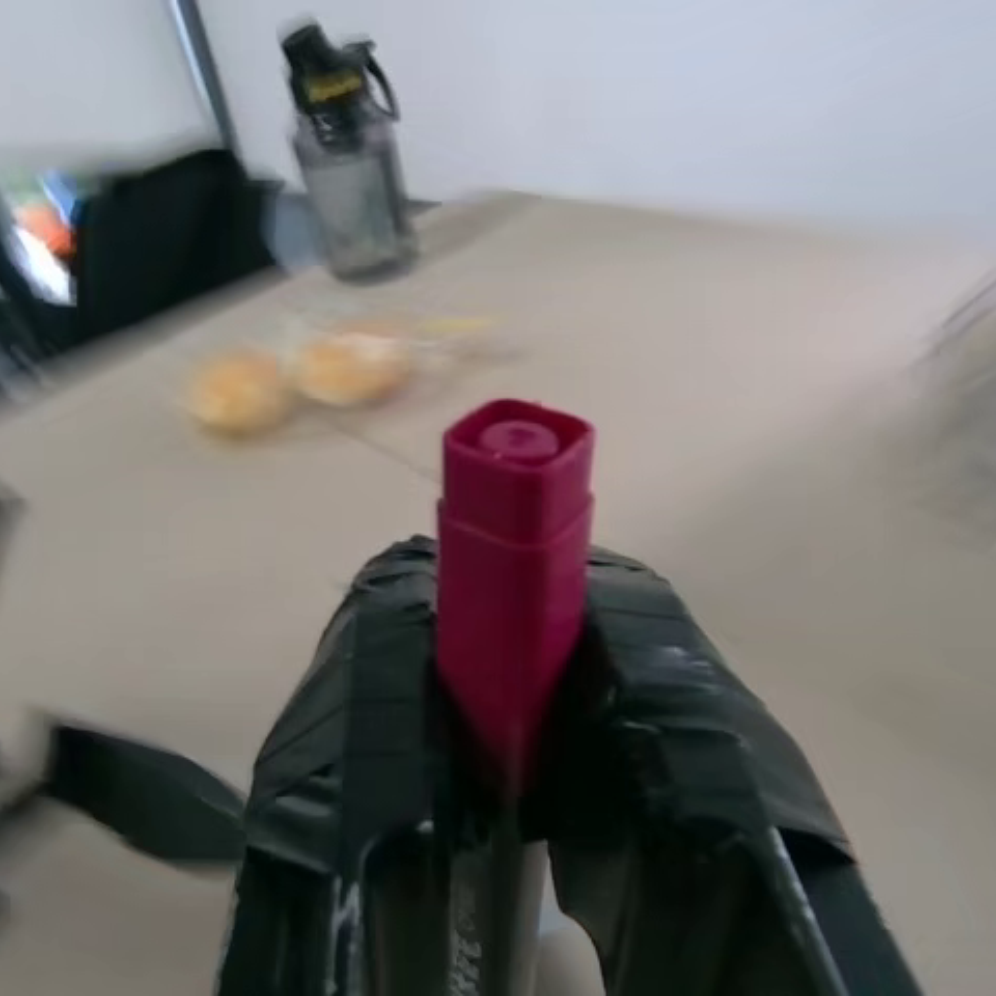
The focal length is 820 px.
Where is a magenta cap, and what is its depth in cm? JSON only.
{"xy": [513, 557], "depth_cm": 5.9}
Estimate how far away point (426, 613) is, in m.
0.07
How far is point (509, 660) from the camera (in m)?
0.06
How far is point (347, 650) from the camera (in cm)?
6.6
